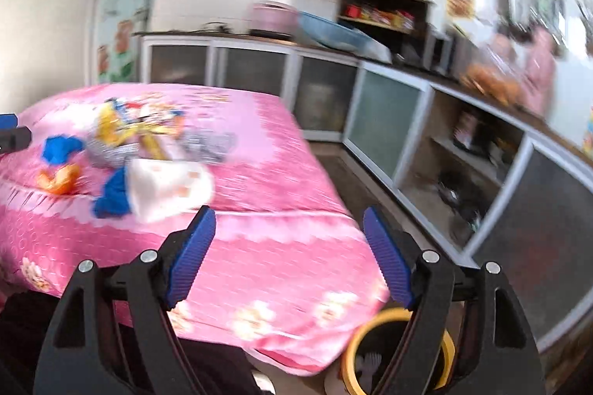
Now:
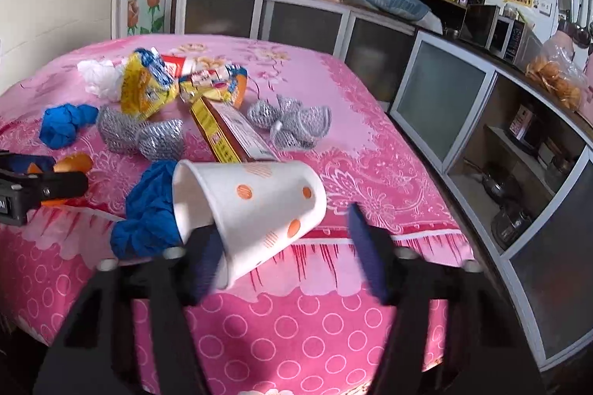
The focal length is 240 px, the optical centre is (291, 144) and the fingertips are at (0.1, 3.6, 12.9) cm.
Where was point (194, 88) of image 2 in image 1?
[146, 126]
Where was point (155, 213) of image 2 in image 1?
[118, 192]
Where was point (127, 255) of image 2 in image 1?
[102, 215]
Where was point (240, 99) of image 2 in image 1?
[178, 132]
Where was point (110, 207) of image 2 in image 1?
[92, 193]
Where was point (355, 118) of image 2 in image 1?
[266, 141]
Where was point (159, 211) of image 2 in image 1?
[120, 192]
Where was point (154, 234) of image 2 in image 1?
[117, 203]
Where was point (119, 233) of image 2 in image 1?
[98, 204]
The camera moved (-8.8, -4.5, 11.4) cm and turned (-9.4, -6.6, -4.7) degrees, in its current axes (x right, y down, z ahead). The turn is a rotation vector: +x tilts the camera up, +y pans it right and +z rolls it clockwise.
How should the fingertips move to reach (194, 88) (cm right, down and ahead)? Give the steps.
In image 1: (146, 126)
Lens distortion: too large to triangulate
Estimated depth ≈ 25.8 cm
Right of the camera ≈ -11.3 cm
Down from the camera ≈ -6.5 cm
From the fingertips = (right, down, depth) - fingertips = (-11.3, -6.5, 25.8) - (0.1, 3.6, 12.9) = (-11.4, -10.1, 12.9) cm
Between the fingers? no
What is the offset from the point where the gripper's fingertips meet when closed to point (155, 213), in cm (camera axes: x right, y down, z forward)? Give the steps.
In image 1: (118, 192)
Lens distortion: large, but it has little effect on this depth
Corrected for the turn = (118, 192) rotated by (9.4, 6.6, 4.7) degrees = (157, 138)
Parallax in y = 138 - 213 = -75 px
Pixels from centre = 138 - 144 = -6 px
Depth = (focal length · move down - pixels from centre · move ahead) / parallax = (240 · (-4.5) - (-6) · 11.4) / (-75) = (-1080 - (-68.4)) / (-75) = -1011.6 / (-75) = 13.5 cm
Right of the camera ≈ -9.0 cm
Down from the camera ≈ 4.5 cm
From the fingertips = (right, down, depth) - fingertips = (-9.0, 4.5, 13.5) - (0.1, 3.6, 12.9) = (-9.1, 0.9, 0.6) cm
Between the fingers? no
